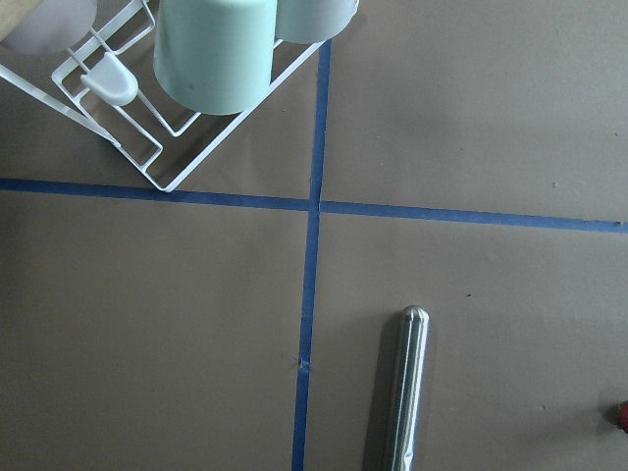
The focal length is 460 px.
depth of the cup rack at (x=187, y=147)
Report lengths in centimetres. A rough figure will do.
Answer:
It's 38 cm away.
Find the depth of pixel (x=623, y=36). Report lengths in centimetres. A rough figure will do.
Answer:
Its depth is about 40 cm.
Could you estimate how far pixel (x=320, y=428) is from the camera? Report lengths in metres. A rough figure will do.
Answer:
About 0.38 m.
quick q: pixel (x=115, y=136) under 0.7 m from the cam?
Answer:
yes
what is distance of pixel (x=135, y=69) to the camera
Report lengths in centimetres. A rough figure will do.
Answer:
It's about 37 cm away.
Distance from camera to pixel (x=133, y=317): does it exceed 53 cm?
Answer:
no
